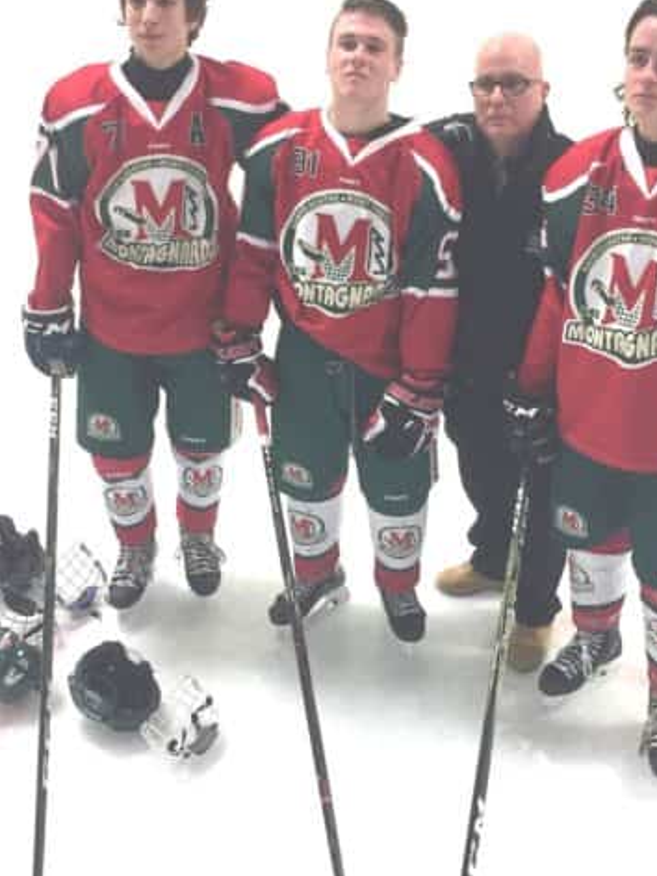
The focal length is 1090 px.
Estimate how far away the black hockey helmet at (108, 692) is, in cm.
182.1
